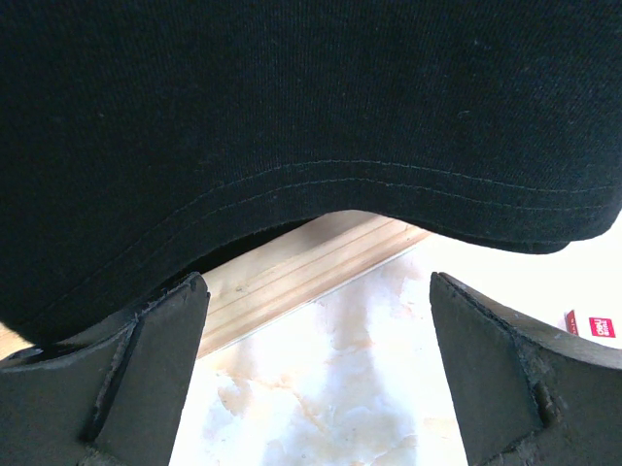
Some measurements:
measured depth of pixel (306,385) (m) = 0.20
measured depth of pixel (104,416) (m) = 0.08
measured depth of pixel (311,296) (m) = 0.23
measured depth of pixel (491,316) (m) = 0.10
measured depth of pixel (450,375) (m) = 0.13
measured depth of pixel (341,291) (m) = 0.23
